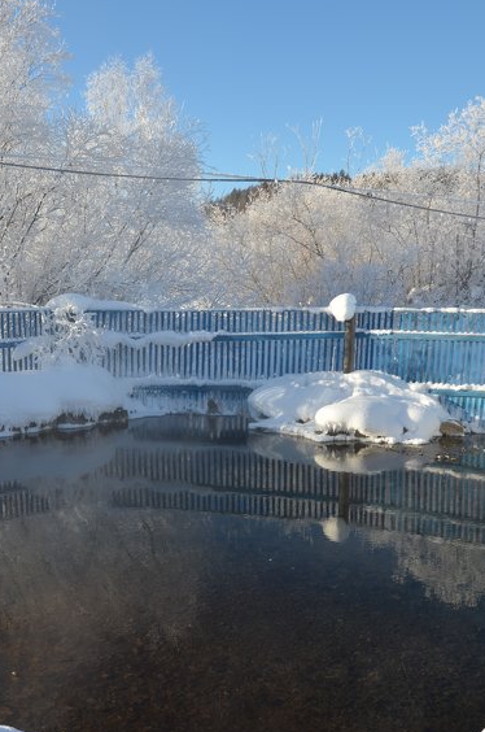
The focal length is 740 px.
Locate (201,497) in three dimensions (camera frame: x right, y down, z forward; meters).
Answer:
(-0.44, 1.40, 7.78)

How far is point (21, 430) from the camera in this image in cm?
1061

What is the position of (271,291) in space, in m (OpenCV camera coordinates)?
(0.87, -2.24, 22.55)

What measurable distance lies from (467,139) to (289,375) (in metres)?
11.5

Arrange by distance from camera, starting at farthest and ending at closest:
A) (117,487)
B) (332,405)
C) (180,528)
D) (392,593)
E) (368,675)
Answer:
(332,405) > (117,487) > (180,528) > (392,593) > (368,675)

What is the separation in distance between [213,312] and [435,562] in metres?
7.98

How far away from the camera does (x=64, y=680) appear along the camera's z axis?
4.03 metres

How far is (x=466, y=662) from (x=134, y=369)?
31.4ft

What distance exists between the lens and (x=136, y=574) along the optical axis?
559 cm

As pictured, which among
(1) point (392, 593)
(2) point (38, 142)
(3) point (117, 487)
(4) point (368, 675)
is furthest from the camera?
(2) point (38, 142)

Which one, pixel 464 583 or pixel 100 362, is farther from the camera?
pixel 100 362

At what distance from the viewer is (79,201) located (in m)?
17.3

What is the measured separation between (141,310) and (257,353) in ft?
7.20

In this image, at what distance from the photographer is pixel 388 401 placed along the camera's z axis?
11.1m

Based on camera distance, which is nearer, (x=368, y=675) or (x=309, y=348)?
(x=368, y=675)

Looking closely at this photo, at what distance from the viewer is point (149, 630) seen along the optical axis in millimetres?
4664

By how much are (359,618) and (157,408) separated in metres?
8.29

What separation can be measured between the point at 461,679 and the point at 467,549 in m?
2.37

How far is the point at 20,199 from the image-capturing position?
16.4m

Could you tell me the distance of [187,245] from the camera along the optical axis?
1967 cm

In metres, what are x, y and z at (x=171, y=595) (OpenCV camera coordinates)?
(-0.51, 1.65, 5.22)

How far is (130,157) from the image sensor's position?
18.4 meters
